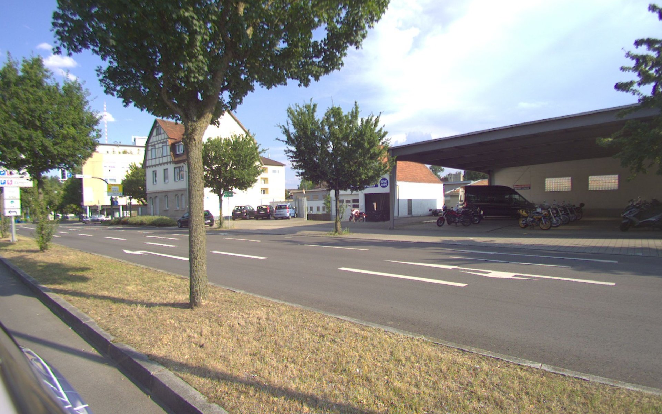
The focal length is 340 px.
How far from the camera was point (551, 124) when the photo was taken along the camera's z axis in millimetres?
15411

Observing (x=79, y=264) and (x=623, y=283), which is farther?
(x=79, y=264)

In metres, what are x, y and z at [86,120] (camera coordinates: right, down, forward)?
(-8.72, -3.03, 12.53)

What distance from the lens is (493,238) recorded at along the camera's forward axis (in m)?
14.9

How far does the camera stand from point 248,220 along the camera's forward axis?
3649 cm

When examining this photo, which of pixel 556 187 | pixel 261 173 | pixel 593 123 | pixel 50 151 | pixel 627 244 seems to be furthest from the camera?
pixel 556 187

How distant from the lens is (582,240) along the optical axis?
13.3 m

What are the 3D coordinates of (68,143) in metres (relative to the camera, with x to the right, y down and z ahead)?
(-8.14, -1.93, 10.86)

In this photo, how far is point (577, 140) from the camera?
70.4 feet

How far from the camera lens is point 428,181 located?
3816cm

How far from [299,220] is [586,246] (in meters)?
25.3

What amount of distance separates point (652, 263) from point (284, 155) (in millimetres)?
16857

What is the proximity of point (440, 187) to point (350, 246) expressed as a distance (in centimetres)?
2849

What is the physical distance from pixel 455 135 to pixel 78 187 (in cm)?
8810

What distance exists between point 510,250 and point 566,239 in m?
4.10

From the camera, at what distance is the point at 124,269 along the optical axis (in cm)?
810

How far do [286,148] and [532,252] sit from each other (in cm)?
1400

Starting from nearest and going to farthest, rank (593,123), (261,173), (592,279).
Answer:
(592,279), (593,123), (261,173)

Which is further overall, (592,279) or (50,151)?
(50,151)

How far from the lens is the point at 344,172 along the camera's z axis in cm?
1851

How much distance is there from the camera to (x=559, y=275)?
7.21 metres

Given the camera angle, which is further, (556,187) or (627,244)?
(556,187)

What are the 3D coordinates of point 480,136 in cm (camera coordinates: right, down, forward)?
(782, -340, 1741)
